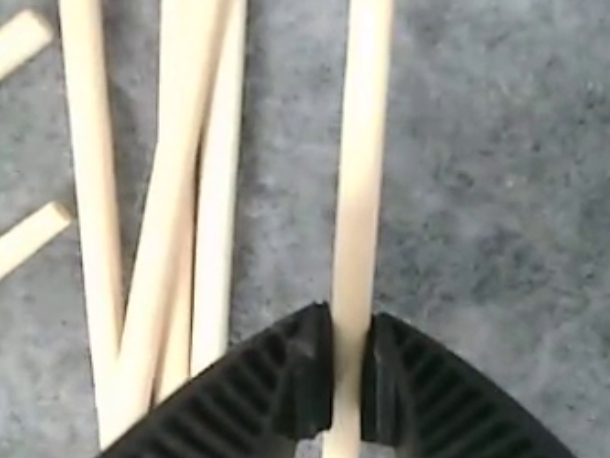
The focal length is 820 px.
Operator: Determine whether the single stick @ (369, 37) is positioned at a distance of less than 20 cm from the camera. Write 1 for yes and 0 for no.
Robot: 1
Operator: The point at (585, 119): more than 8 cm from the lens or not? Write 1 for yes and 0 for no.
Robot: 1
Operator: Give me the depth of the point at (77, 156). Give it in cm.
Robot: approximately 13 cm
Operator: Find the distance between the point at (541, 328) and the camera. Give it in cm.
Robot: approximately 13 cm
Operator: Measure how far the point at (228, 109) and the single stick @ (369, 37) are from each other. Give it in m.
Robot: approximately 0.03 m
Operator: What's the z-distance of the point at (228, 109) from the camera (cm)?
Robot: approximately 13 cm
